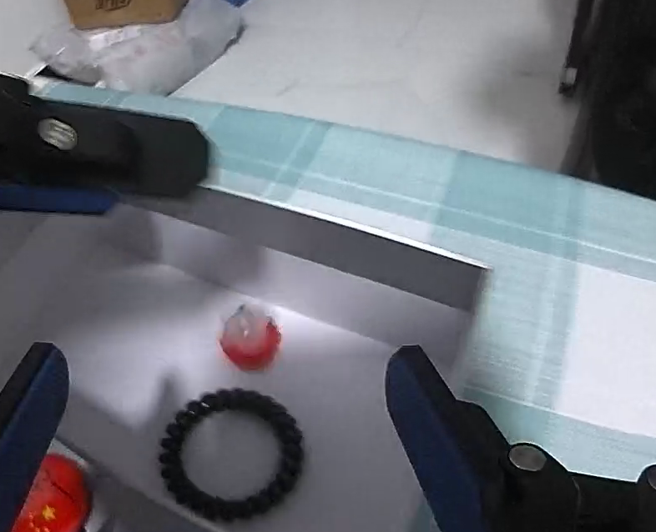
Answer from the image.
<question>Farther one, pixel x=6, y=99 or pixel x=546, y=438?
(1) pixel x=6, y=99
(2) pixel x=546, y=438</question>
<answer>(2)</answer>
<question>Looking at this photo, what's the depth of the red badge near x=48, y=505?
(1) 24.0cm
(2) 37.3cm
(3) 15.5cm</question>
<answer>(3)</answer>
<question>How far from the camera would you say pixel x=406, y=264 is?
(1) 3.3cm
(2) 7.3cm
(3) 16.0cm</question>
<answer>(3)</answer>
<question>Camera-to-pixel x=473, y=15 range?
(1) 171.3cm
(2) 358.4cm
(3) 247.8cm
(4) 118.4cm</question>
<answer>(4)</answer>
<question>dist the red badge near x=48, y=505 to pixel x=532, y=13?
(1) 323.0cm
(2) 483.2cm
(3) 144.4cm
(4) 216.0cm</question>
<answer>(3)</answer>
<question>depth of pixel x=532, y=13
(1) 81.6cm
(2) 119.2cm</question>
<answer>(2)</answer>
<question>How far is pixel x=462, y=0 from where the picture was taken?
(1) 63.9cm
(2) 17.0cm
(3) 123.7cm
(4) 33.0cm</question>
<answer>(3)</answer>
